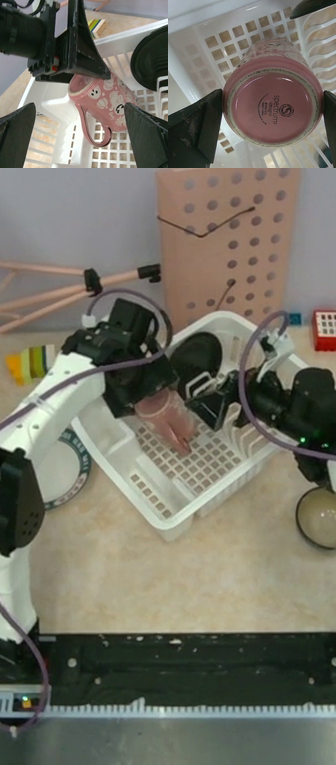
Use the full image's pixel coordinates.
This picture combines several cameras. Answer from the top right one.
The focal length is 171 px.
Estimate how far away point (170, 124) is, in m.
0.08
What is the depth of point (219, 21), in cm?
22.9
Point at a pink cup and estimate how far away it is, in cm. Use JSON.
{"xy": [271, 101], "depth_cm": 13.5}
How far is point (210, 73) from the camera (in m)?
0.25
